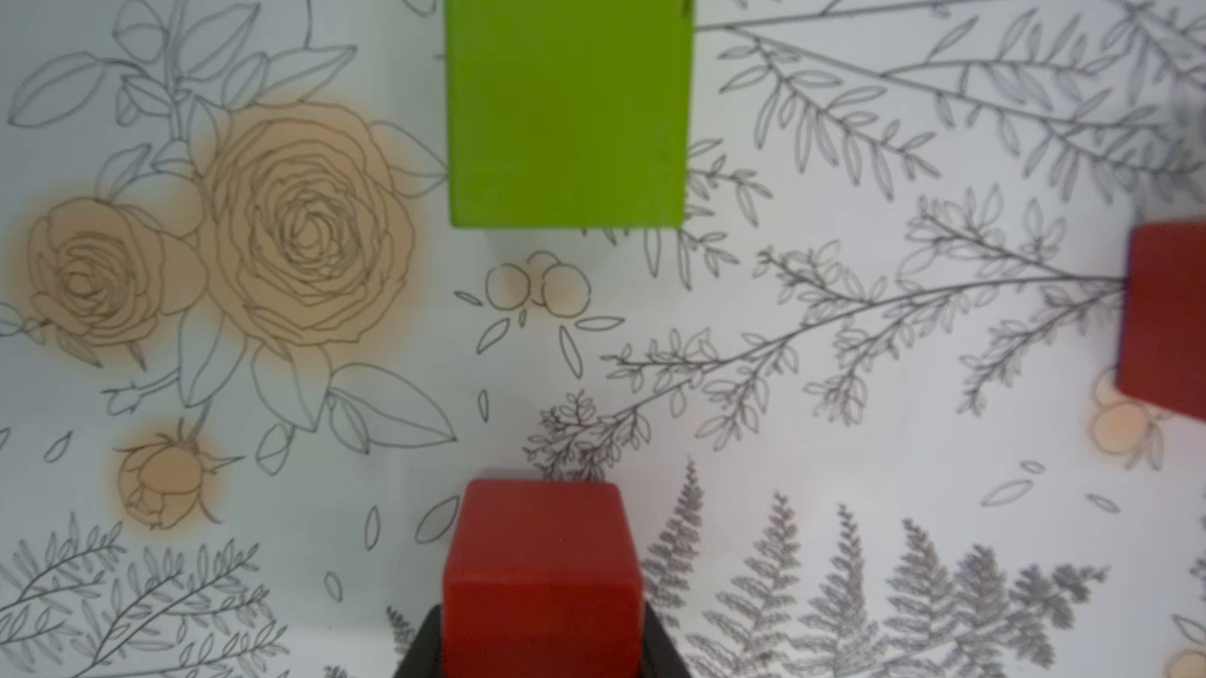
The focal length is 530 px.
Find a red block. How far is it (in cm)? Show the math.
Location: (541, 633)
Edge pixels: (442, 641), (641, 641)
Apparent size = 641 − 442 = 199 px
True size ≈ 2.9 cm
Distance from the camera = focal length × true size ÷ apparent size = 530 × 2.9 ÷ 199 = 7.7 cm
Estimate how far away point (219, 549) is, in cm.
11.0
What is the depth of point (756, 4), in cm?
8.7
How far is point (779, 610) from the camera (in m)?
0.107
